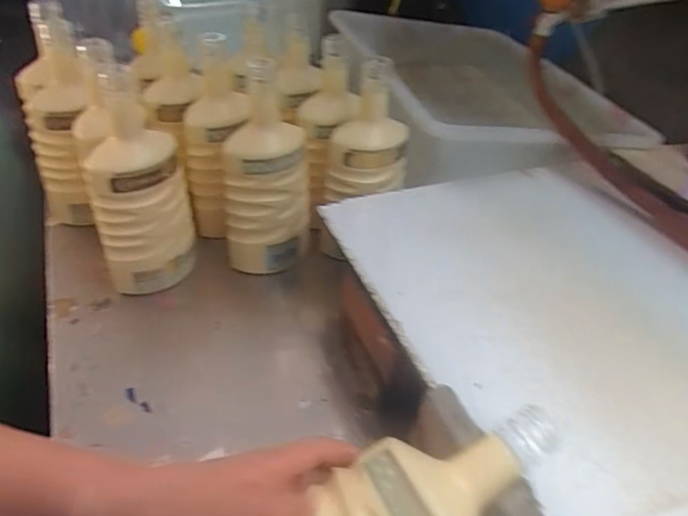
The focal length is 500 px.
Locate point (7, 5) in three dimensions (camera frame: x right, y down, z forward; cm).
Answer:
(-75.7, -56.9, 112.2)

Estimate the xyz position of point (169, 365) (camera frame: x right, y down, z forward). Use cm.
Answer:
(-17.9, 11.0, 52.3)

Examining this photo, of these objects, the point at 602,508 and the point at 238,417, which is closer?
the point at 602,508

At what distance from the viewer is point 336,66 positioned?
0.59 m

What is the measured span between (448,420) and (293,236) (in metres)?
0.33

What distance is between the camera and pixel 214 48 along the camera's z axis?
541mm

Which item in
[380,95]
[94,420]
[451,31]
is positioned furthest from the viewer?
[451,31]

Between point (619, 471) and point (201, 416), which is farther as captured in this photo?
point (201, 416)

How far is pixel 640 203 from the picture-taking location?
59.1 centimetres

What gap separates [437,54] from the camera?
868 millimetres

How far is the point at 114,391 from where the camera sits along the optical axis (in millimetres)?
495

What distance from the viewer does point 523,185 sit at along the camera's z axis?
600mm

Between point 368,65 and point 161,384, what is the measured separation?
1.274 ft

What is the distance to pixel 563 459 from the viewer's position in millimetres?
346

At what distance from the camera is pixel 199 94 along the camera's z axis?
58.0 cm

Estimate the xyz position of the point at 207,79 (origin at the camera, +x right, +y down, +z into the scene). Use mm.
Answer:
(-160, -210, 588)

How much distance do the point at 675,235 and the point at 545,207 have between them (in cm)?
14.5

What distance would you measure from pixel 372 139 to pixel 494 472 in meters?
0.36

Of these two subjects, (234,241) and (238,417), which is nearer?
(238,417)

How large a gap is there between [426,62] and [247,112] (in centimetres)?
44.9

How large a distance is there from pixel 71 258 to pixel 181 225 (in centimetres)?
16.4

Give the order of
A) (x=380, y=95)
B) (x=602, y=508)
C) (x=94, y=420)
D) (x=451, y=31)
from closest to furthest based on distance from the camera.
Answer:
(x=602, y=508)
(x=94, y=420)
(x=380, y=95)
(x=451, y=31)

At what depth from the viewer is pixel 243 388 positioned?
0.51 metres
